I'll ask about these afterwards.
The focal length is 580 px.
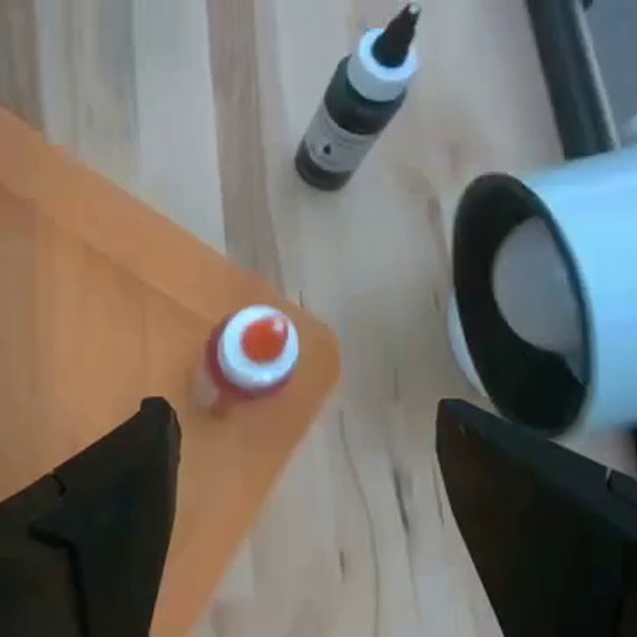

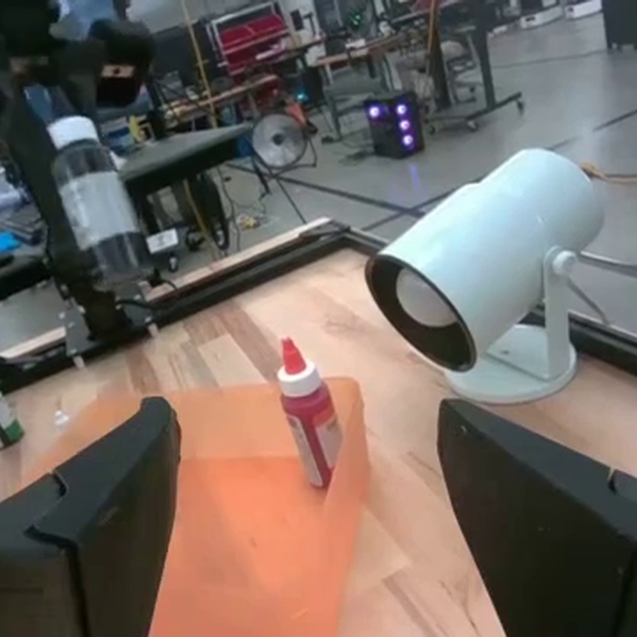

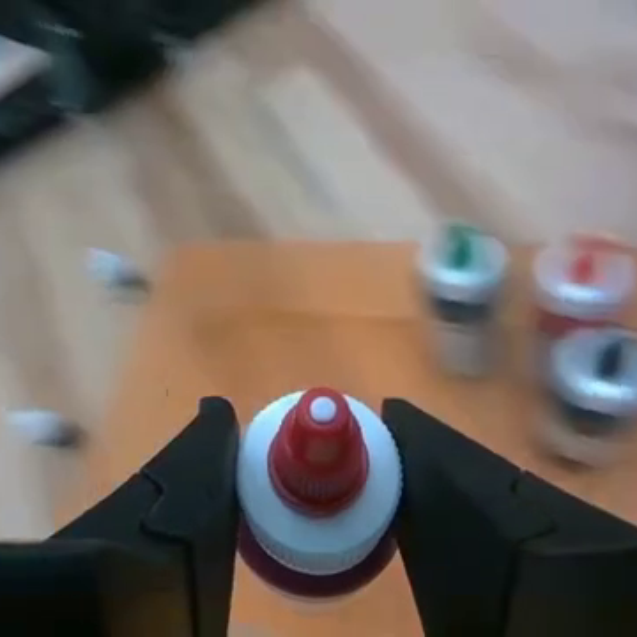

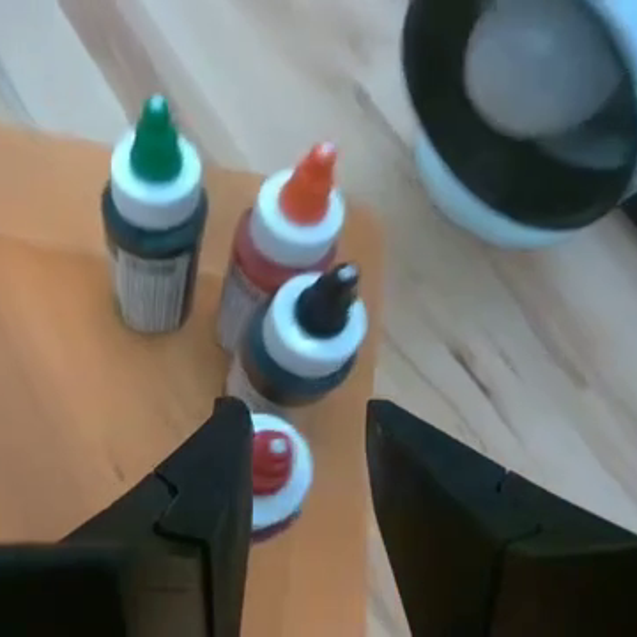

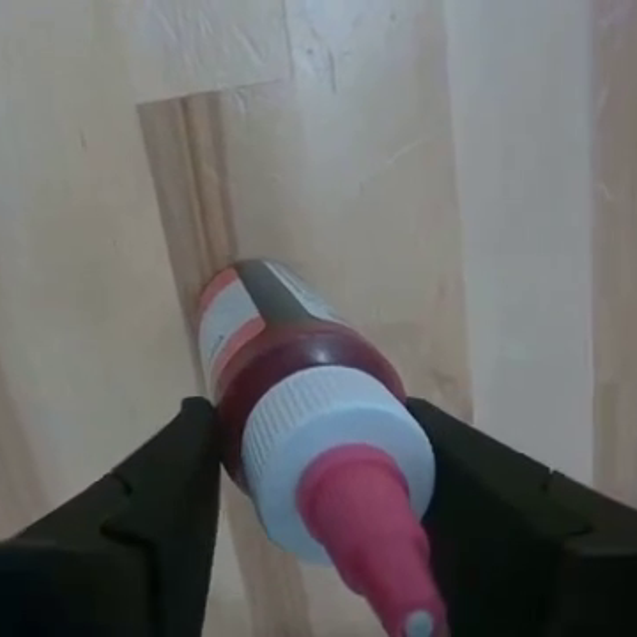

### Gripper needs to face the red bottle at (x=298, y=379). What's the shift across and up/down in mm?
Left: 4 mm, up: 18 mm.

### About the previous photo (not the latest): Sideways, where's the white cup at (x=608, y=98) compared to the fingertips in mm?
Right: 110 mm.

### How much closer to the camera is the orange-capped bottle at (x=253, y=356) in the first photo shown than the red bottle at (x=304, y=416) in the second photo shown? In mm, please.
200 mm.

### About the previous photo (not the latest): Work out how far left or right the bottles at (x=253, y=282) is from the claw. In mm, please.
Left: 11 mm.

